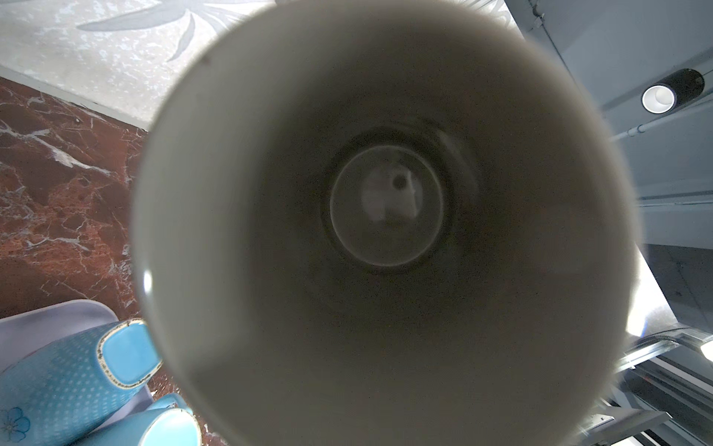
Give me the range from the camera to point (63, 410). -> 18.5 cm
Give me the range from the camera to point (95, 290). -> 30.1 cm
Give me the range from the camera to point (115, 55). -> 39.9 cm
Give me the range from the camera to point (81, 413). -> 19.0 cm
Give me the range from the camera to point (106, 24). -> 36.0 cm
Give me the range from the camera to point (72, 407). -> 18.6 cm
